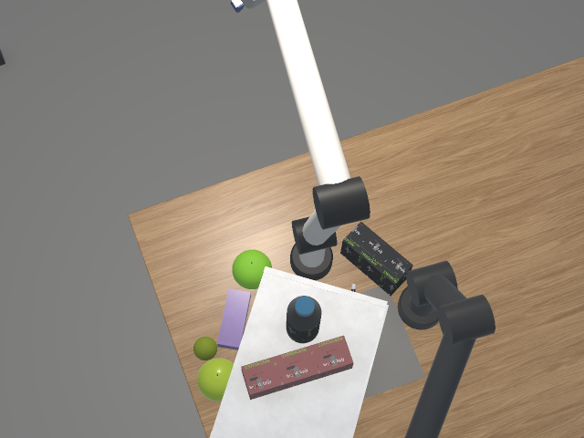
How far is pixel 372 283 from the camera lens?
203.4cm

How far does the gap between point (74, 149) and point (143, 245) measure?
101.1cm

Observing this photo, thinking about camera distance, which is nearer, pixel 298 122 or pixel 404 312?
pixel 404 312

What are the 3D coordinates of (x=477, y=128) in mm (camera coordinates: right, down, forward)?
(410, -200, 2172)

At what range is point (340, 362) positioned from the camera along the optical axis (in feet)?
5.233

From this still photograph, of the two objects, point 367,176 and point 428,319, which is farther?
point 367,176

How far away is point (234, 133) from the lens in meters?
2.996

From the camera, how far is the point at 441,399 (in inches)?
67.19

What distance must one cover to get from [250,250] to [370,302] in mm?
393

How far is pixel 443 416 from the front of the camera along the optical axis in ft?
5.658

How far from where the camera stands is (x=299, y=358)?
62.86 inches

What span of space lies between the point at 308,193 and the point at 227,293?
0.940 feet

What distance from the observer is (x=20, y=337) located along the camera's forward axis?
9.014ft

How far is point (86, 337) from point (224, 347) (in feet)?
2.946

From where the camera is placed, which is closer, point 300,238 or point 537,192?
point 300,238

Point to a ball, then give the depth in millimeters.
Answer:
(205,348), 1928 millimeters

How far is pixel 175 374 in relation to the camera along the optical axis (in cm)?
271.6

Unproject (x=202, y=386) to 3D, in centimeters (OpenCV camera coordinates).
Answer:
(-17.2, 32.1, 188.6)

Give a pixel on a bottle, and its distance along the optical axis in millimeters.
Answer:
[303,318], 1548 millimeters
